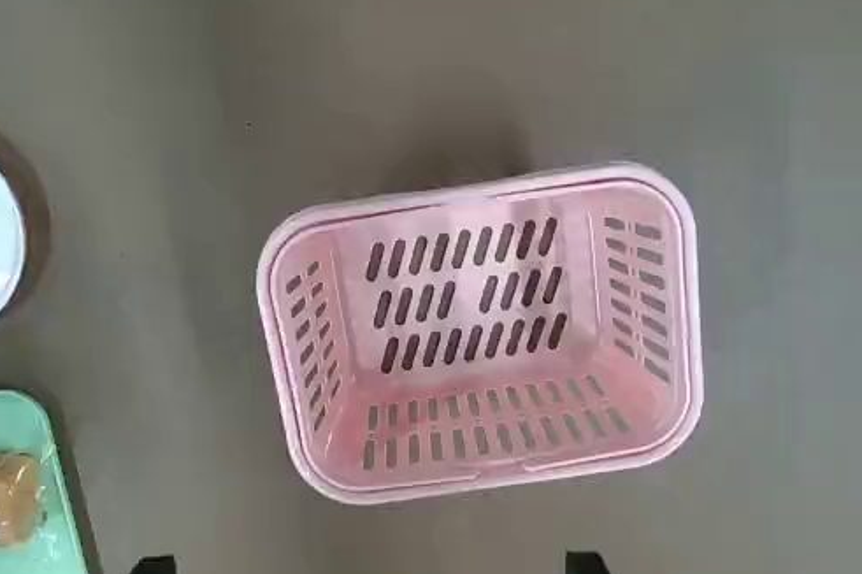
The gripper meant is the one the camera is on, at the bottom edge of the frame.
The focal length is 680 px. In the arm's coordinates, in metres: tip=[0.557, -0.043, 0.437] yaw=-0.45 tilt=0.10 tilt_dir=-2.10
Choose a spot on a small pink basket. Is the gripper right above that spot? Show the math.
Small pink basket: at (492, 334)
Going straight down, the gripper lands at: (410, 275)
Gap right in the image: about 0.071 m
Gap up in the image: about -0.052 m
Image right, in the arm's axes = (cos(yaw), sin(yaw)) = (cos(-0.45), sin(-0.45)) = (0.900, -0.435)
Image up, in the arm's axes = (-sin(yaw), cos(yaw)) = (0.435, 0.900)
Move = gap right * image right + gap up * image up = 0.071 * (0.900, -0.435) + (-0.052) * (0.435, 0.900) = (0.041, -0.078) m
New position = tip + move = (0.557, -0.043) + (0.041, -0.078) = (0.598, -0.121) m
Length of the move = sqrt(0.041^2 + (-0.078)^2) = 0.088 m
Lined up (within 0.02 m)? 0.088 >= 0.02, so no
